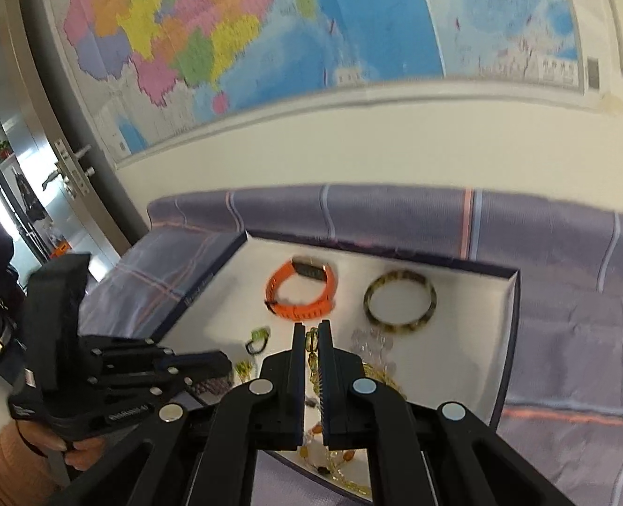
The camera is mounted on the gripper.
Tell me the distance from the camera to the surface at column 306, row 211. In cm, please.

35.8cm.

Are the camera and the surface at column 171, row 168 less than 84cm apart? True or false?

True.

Tell me by how much the surface at column 409, row 245 is farther from the camera than the surface at column 261, row 344. In cm, please.

6.0cm.

Tell me the distance from the viewpoint to the surface at column 336, row 419. In cm, please.

6.7cm.

Estimate the distance that separates the surface at column 336, row 419 and the surface at column 350, row 64. In cm, please.

27.7cm.

How far is the surface at column 171, row 168 to the surface at column 306, row 211, in cm?

31.7cm.

